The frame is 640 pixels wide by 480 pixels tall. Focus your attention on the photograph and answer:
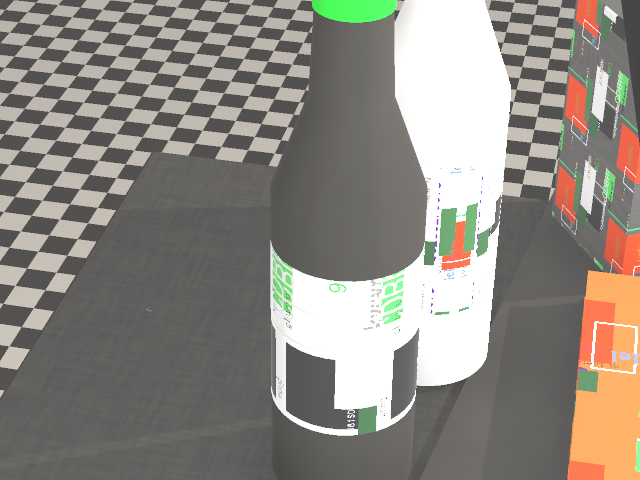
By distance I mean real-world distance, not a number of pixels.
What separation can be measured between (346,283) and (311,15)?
2.133 m

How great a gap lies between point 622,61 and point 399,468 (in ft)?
0.735

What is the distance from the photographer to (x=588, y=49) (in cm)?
75.9

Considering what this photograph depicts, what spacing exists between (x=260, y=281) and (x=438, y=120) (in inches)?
7.13

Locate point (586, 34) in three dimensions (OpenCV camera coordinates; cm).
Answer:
(12.9, -10.0, 75.8)

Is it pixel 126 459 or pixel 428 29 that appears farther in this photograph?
pixel 126 459

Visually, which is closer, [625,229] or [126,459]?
[126,459]

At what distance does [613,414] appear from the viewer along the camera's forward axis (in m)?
0.669

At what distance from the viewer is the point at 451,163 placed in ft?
2.118

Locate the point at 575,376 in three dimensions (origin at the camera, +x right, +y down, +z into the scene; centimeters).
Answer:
(11.7, 6.3, 71.7)

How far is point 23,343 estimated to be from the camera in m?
1.899

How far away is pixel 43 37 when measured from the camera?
102.14 inches

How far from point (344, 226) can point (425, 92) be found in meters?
0.090

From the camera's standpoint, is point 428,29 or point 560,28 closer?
point 428,29

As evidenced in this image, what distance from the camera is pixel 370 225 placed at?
1.872 ft

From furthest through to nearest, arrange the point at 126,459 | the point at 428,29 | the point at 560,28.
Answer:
the point at 560,28, the point at 126,459, the point at 428,29

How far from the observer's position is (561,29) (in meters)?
2.645

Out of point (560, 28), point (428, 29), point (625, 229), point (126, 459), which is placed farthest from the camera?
point (560, 28)

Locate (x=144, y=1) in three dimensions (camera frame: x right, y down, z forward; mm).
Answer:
(-305, -415, 2716)

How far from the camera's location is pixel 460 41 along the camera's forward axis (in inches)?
24.68

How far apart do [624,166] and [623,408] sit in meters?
0.132

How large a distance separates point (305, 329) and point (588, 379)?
15.4 cm

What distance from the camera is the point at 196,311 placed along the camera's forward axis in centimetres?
76.0
